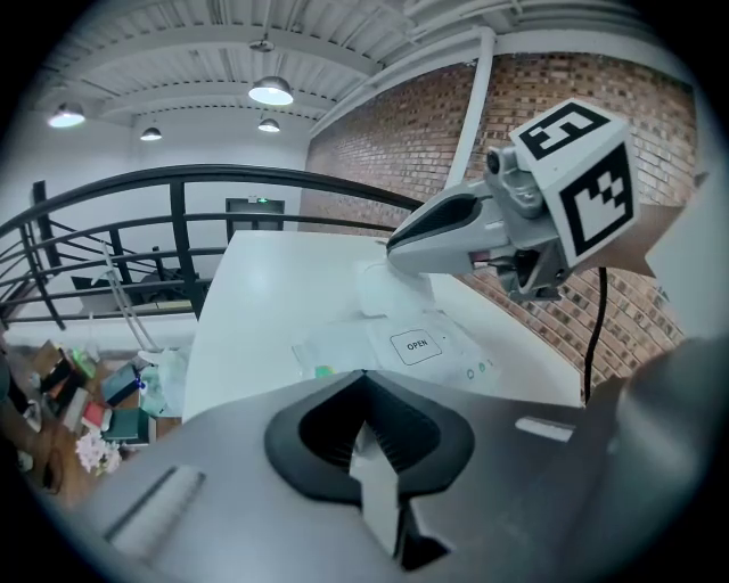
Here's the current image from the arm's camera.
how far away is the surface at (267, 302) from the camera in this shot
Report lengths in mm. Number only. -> 215
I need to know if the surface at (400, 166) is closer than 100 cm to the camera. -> No.
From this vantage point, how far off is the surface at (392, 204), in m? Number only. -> 1.066
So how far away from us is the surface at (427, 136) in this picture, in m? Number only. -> 1.175
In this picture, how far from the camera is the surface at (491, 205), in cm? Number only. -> 10.4
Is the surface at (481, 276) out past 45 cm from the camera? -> Yes.
